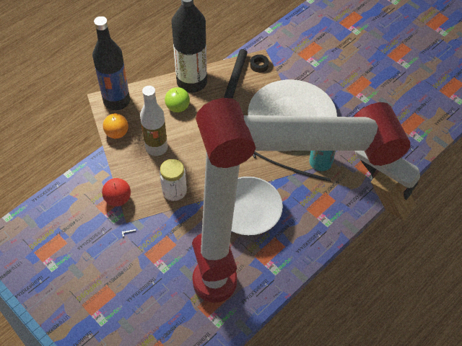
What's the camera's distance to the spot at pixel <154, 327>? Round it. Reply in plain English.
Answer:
Roughly 5ft.
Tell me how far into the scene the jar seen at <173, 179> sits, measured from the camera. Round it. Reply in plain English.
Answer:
The jar seen at <173, 179> sits about 5ft away.
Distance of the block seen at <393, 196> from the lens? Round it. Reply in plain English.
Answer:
About 5ft.
